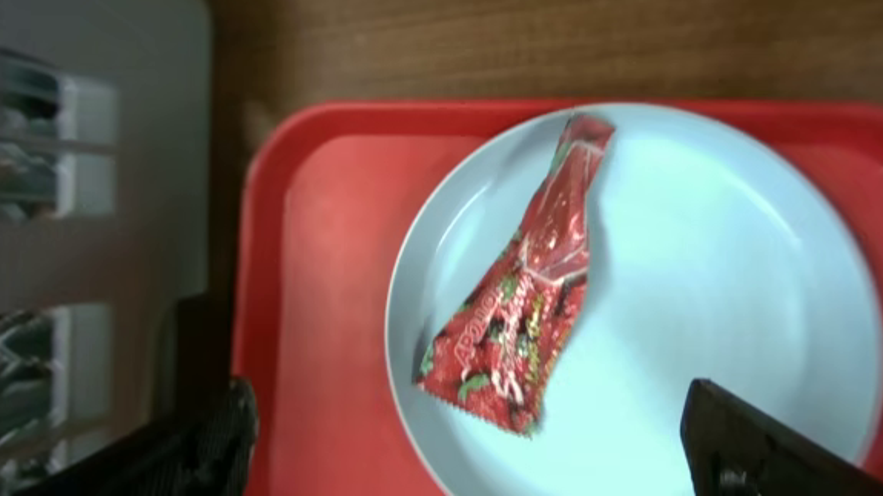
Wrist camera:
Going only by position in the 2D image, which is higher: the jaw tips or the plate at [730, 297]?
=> The plate at [730, 297].
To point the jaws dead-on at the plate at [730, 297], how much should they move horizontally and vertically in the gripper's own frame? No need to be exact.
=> 10 cm to the right / 4 cm down.
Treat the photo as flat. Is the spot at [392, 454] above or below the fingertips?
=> Below.
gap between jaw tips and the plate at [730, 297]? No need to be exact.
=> ~15 cm.
